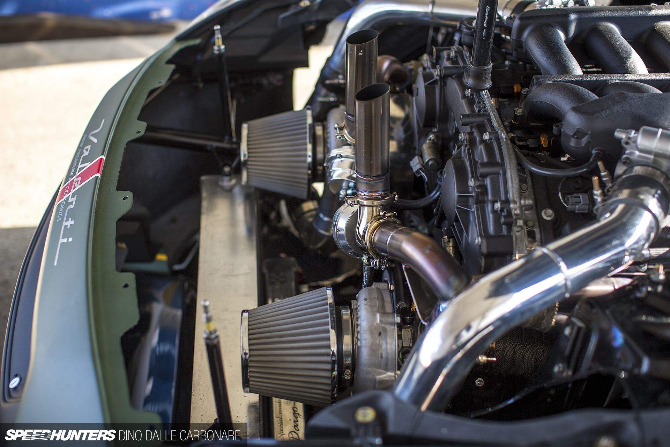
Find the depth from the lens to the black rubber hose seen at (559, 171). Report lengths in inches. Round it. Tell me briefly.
The depth is 42 inches.
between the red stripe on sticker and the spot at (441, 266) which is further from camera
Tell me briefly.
Probably the red stripe on sticker.
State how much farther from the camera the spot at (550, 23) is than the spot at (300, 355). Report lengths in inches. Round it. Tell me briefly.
Something like 8 inches.
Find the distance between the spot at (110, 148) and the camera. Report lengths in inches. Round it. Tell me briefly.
51 inches.
